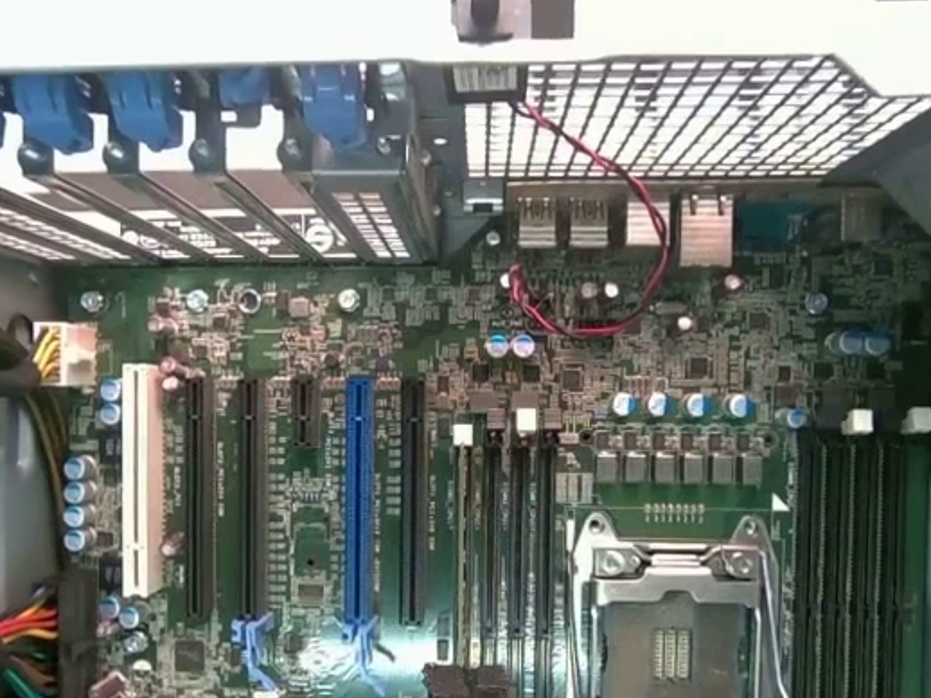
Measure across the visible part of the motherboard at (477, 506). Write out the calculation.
Actual size ≈ 31.7 cm
Endpoints: (74, 511), (921, 502)
Size in pixels = √((921 - 74)² + (511 - 502)²) = 847 px
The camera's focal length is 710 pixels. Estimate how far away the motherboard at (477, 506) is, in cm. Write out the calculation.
Depth = focal length × actual size / size in pixels = 710 × 31.7 / 847 = 26.6 cm
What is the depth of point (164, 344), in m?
0.274
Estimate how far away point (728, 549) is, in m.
0.257
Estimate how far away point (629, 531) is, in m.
0.264
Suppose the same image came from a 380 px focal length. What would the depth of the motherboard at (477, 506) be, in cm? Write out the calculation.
Depth = focal length × actual size / size in pixels = 380 × 31.7 / 847 = 14.2 cm
